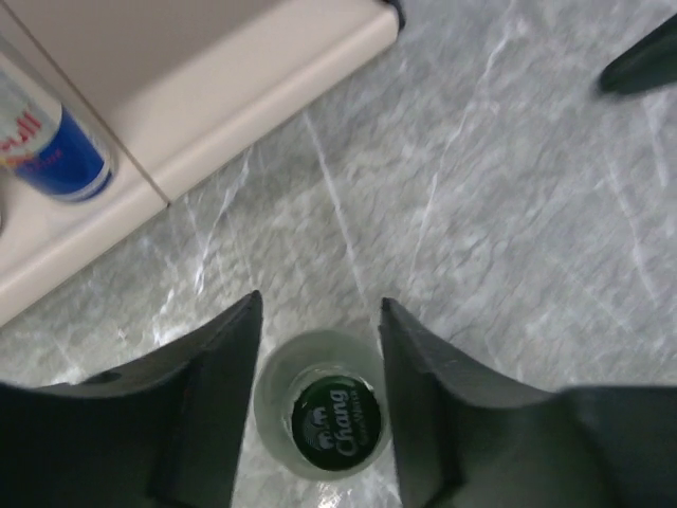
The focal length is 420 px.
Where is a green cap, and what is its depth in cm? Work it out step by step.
Location: (336, 412)
Endpoints: (336, 376), (336, 470)
Apparent size = 470 − 376 = 94 px
True size ≈ 2.6 cm
Distance from the camera = focal length × true size / apparent size = 420 × 2.6 / 94 = 11.6 cm
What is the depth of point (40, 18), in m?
0.31
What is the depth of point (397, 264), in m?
0.31
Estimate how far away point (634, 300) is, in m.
0.32
